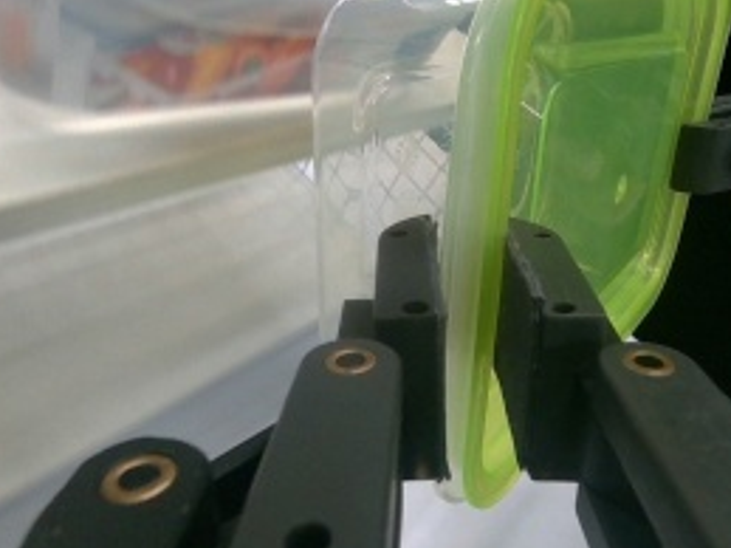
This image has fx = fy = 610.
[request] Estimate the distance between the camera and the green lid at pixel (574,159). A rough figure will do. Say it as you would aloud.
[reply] One hundred ninety millimetres.
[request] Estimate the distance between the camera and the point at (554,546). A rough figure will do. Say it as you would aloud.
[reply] Four hundred eleven millimetres.
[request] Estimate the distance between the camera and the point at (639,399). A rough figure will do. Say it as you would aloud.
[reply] Sixty-eight millimetres.
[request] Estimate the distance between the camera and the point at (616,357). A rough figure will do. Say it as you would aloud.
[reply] Seventy-six millimetres.
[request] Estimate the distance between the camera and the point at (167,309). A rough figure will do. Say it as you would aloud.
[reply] Four hundred seven millimetres.
